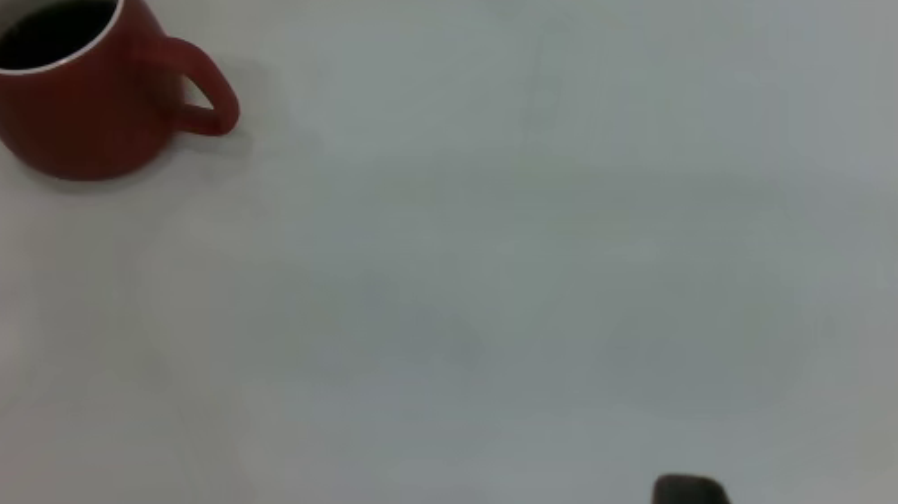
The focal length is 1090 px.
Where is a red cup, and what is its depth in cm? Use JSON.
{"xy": [90, 115], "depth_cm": 53.0}
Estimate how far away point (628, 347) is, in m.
0.527
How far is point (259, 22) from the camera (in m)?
0.624
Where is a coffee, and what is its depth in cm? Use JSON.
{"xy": [51, 34], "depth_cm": 57.0}
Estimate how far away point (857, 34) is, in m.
0.622
